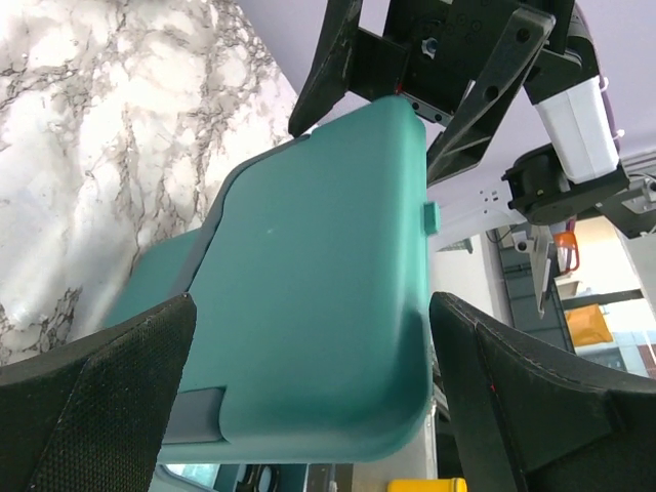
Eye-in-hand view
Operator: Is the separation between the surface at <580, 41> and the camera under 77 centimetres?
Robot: yes
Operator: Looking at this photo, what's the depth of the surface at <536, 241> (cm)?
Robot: Somewhere near 100.9 centimetres.
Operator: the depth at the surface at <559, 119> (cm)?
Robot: That's 40.8 centimetres.
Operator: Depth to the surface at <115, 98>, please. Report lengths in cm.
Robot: The depth is 40.0 centimetres.
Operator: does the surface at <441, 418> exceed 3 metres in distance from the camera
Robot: no
